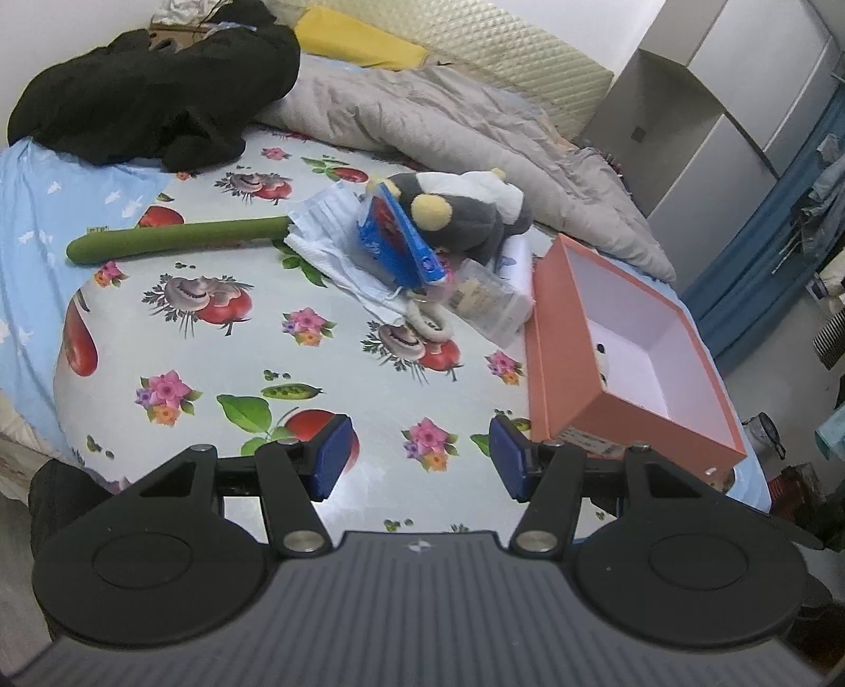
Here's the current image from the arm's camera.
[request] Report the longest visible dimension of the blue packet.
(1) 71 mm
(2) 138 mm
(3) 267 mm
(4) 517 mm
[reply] (2) 138 mm
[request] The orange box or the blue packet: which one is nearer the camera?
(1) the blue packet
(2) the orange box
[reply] (1) the blue packet
